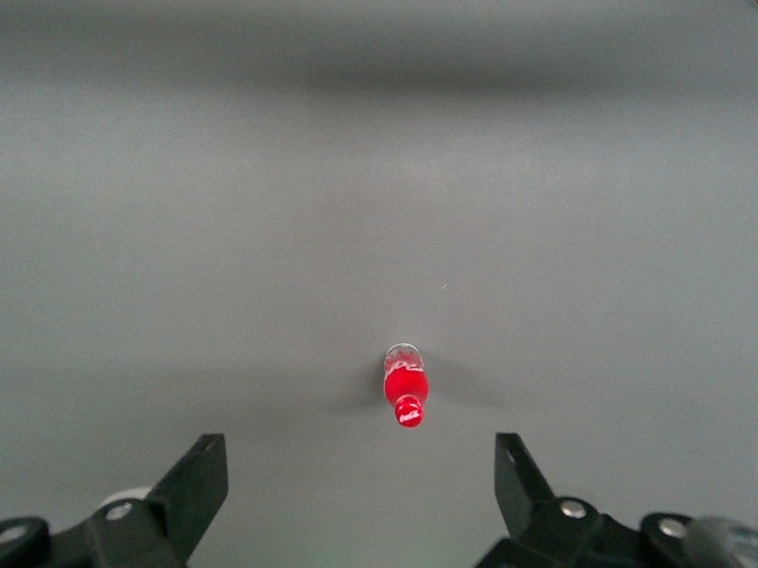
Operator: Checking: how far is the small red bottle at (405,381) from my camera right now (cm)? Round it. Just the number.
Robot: 54
